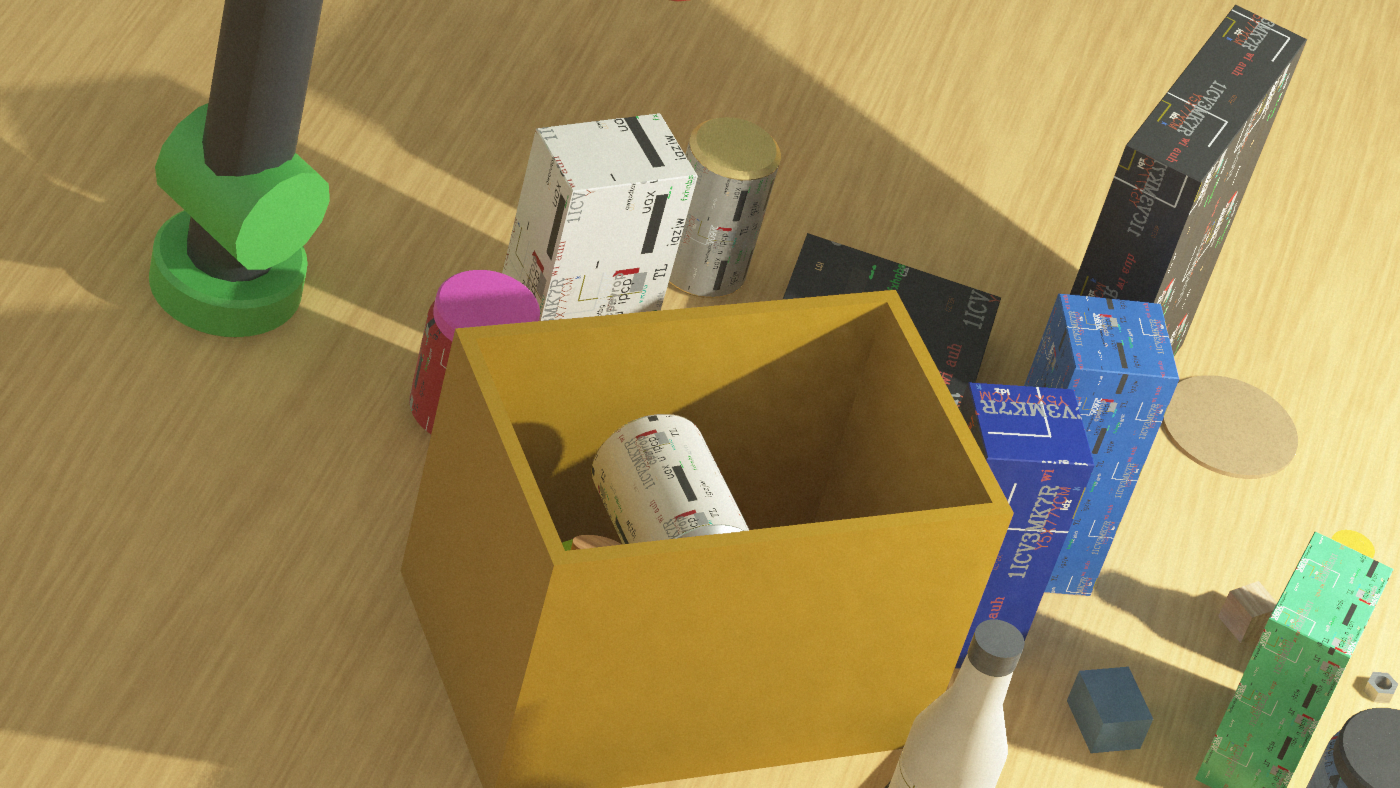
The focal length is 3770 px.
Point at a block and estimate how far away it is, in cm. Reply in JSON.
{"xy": [1109, 709], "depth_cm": 246.5}
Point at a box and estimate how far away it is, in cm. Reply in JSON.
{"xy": [1295, 667], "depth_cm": 238.4}
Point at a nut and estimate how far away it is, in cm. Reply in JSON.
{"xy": [1382, 682], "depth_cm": 257.4}
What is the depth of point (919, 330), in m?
2.677
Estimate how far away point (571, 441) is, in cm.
241.2
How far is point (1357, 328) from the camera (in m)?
2.850
